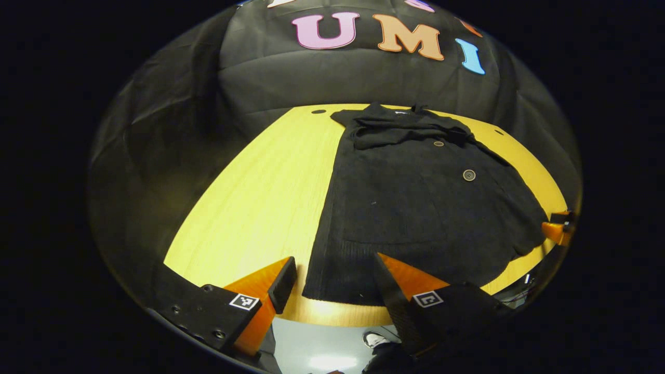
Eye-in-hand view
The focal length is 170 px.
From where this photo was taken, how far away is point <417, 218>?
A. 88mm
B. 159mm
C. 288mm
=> B.
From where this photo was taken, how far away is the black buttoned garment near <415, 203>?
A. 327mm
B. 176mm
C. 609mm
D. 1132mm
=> B.
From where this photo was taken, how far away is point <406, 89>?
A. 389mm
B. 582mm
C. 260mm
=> B.
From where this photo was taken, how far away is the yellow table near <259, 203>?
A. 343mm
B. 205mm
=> B.
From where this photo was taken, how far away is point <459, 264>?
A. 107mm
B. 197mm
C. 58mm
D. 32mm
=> A.
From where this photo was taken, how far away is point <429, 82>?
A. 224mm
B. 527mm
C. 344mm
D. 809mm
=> B.
